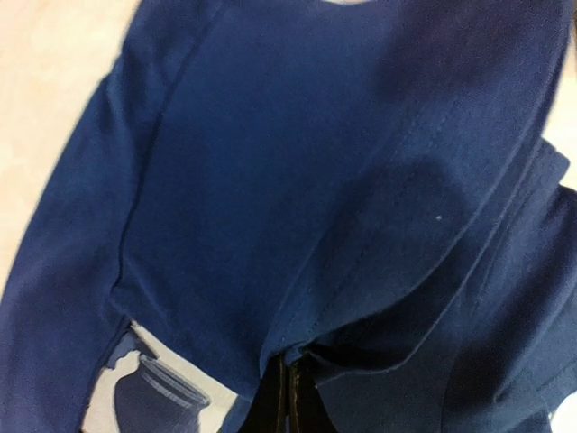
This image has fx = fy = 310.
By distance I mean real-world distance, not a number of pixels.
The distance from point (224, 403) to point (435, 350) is 0.116 m.
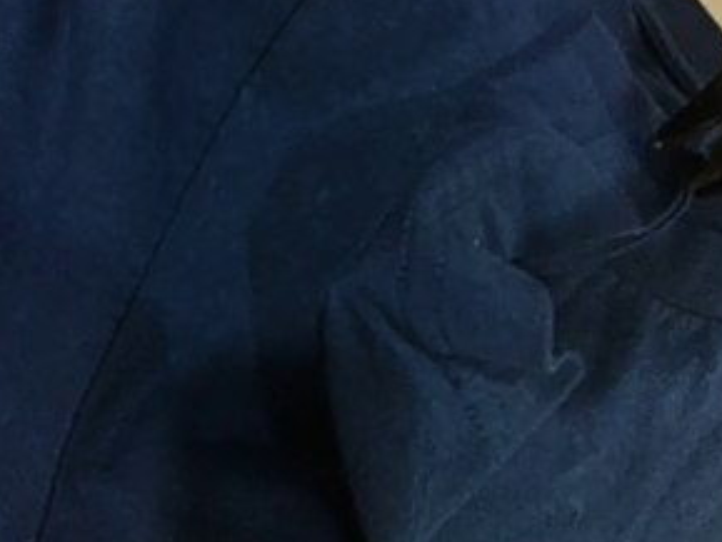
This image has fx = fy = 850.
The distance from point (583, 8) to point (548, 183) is 0.054 m.
